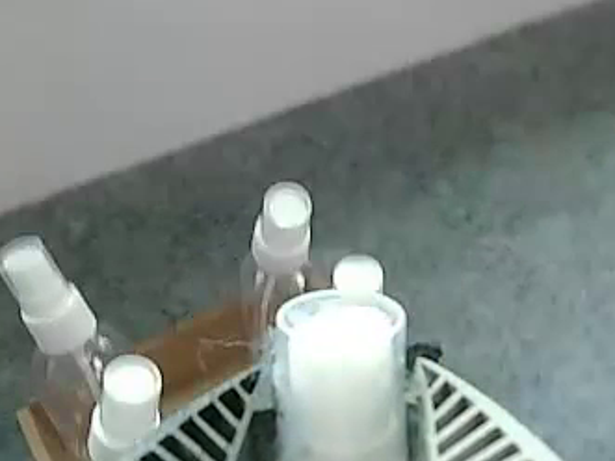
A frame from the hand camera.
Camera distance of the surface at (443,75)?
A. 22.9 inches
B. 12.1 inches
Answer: A. 22.9 inches
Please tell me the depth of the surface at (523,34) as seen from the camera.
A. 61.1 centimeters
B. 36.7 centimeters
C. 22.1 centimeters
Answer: A. 61.1 centimeters
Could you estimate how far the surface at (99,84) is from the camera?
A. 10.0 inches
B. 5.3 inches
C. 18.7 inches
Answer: C. 18.7 inches
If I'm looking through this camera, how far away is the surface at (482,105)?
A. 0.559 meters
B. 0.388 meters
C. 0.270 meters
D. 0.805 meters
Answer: A. 0.559 meters
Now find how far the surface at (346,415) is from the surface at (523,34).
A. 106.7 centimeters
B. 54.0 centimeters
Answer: B. 54.0 centimeters
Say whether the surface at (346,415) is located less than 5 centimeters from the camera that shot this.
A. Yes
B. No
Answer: B. No
